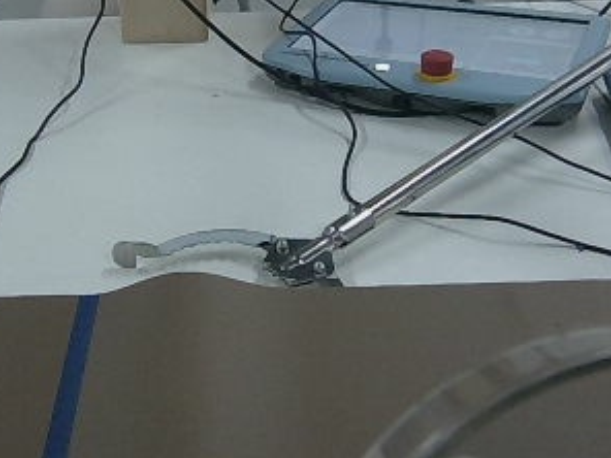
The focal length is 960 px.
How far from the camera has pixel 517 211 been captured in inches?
28.10

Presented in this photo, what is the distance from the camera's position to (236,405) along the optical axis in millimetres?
390

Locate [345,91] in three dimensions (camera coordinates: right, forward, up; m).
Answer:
(0.036, 0.863, 0.124)

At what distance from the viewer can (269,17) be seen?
40.63 inches

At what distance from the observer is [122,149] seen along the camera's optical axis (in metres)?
0.80

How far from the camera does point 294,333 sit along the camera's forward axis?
0.43m

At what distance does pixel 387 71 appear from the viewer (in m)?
0.86

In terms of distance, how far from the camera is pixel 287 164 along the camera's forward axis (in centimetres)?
77.8

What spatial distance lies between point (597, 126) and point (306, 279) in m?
0.33

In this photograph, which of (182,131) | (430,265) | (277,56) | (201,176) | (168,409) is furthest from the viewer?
(277,56)

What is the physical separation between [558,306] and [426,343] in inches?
2.67

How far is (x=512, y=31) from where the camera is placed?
3.059ft

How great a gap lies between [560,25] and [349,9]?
209 mm

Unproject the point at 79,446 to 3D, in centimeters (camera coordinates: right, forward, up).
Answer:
(-8.7, 36.9, -8.4)

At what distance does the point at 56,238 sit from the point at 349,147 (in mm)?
257

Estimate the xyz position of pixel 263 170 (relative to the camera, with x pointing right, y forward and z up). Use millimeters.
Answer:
(-34, 772, 47)

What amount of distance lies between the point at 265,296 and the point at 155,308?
5.1cm

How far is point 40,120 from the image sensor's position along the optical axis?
2.785 feet

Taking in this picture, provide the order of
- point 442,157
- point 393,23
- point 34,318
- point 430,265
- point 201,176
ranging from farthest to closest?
point 393,23
point 201,176
point 442,157
point 430,265
point 34,318

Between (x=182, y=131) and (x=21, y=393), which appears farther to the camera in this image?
(x=182, y=131)

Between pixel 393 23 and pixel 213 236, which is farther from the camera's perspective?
pixel 393 23

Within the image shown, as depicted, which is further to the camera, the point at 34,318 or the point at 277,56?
the point at 277,56

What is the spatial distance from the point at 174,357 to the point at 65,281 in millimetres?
253
